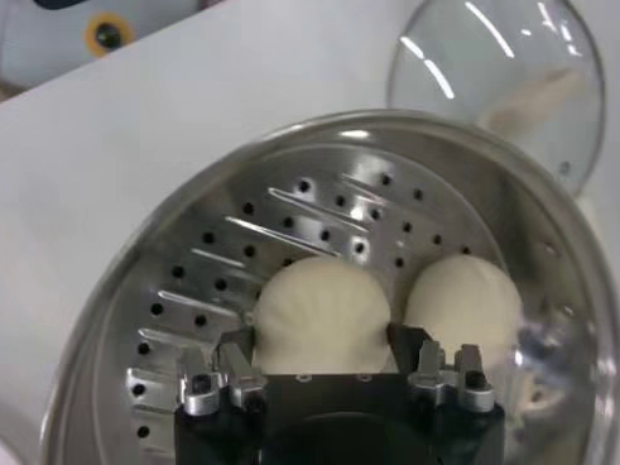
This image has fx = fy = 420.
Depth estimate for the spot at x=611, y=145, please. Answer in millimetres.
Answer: 520 millimetres
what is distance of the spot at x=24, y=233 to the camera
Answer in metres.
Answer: 0.334 metres
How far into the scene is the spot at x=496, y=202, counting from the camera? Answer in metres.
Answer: 0.271 metres
